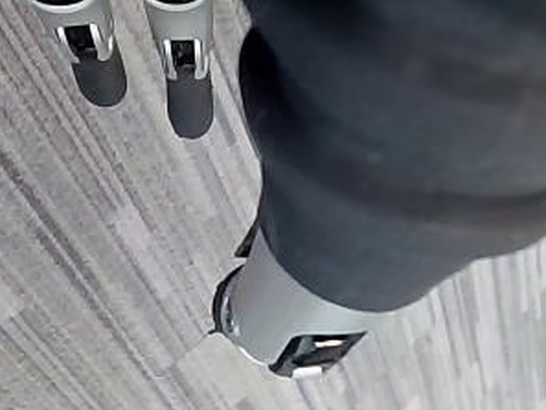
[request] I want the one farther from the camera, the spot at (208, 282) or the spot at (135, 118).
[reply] the spot at (208, 282)
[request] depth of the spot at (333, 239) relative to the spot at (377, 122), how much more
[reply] about 0.8 in
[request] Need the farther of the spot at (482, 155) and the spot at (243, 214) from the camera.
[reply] the spot at (243, 214)
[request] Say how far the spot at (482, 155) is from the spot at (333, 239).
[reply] about 1.2 in
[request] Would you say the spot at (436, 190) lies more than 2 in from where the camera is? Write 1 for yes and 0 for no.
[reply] 1
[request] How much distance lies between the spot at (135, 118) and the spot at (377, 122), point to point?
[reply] about 24.6 in
